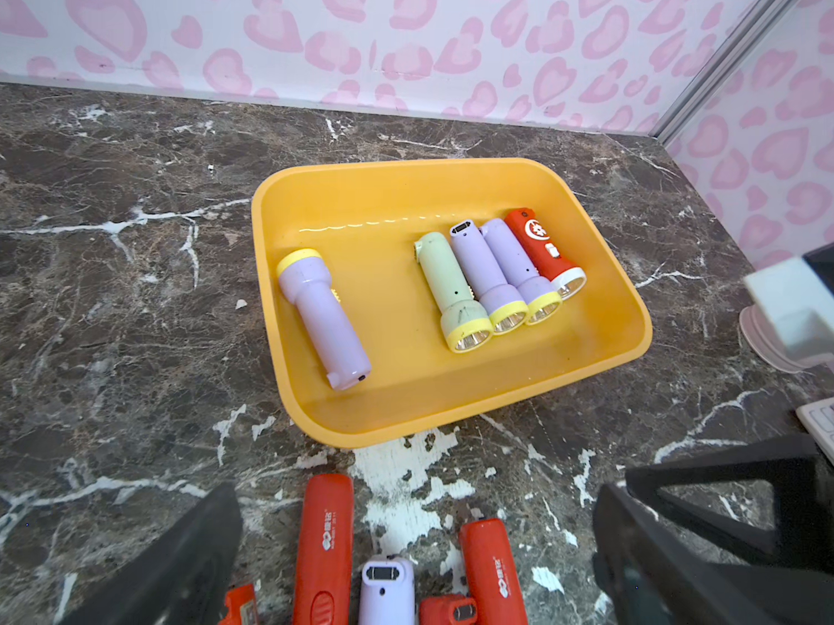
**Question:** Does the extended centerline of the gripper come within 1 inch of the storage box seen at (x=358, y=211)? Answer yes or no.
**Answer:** No.

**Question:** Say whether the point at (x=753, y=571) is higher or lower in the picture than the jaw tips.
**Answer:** Lower.

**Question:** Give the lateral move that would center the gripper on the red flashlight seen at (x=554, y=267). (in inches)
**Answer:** Right by 6.1 inches.

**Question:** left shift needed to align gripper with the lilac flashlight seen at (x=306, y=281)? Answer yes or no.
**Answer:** Yes.

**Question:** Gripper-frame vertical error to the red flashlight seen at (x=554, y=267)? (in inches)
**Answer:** Down by 3.1 inches.

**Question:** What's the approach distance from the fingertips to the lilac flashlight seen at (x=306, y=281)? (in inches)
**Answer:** Around 9.3 inches.

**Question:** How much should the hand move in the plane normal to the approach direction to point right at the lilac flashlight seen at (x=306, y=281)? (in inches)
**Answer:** Left by 3.8 inches; down by 2.2 inches.

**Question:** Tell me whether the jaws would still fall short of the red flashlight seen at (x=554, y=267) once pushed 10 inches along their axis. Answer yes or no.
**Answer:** Yes.

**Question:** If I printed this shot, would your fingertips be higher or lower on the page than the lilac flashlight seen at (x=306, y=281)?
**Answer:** Lower.

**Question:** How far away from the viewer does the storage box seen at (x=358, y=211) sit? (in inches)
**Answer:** Around 16.2 inches.

